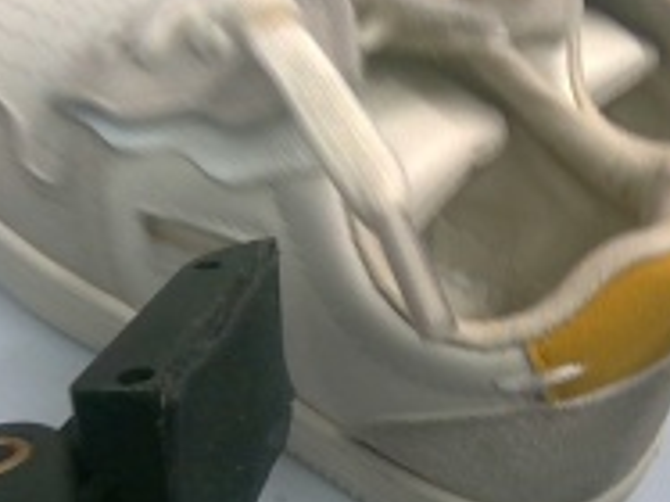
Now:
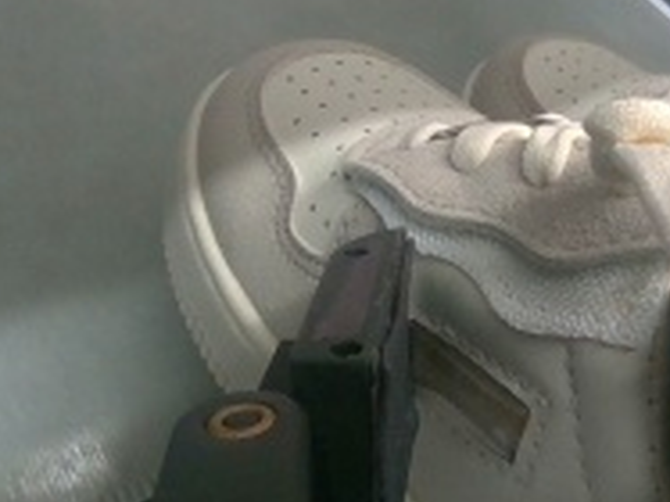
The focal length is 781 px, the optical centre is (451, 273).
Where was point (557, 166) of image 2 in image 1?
moved
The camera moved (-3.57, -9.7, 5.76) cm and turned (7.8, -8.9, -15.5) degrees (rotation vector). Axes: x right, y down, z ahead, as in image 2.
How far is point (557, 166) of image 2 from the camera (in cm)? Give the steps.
In image 1: it moved, so can't triangulate
Depth: about 10.1 cm
